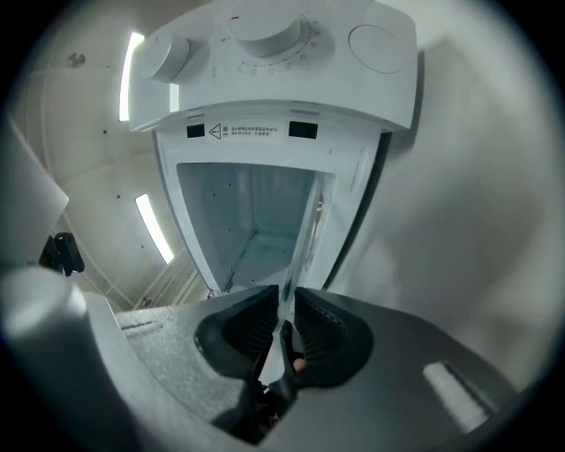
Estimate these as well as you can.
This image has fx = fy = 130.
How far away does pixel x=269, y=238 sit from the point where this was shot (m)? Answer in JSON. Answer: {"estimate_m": 0.448}
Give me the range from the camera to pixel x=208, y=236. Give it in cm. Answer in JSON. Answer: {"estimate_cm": 21.3}
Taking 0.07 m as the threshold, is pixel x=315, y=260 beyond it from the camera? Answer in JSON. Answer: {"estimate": true}
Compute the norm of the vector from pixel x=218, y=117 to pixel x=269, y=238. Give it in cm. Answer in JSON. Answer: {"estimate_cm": 38.6}
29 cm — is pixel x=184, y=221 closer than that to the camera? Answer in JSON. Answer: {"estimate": true}
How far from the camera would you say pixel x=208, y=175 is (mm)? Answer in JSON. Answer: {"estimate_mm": 196}
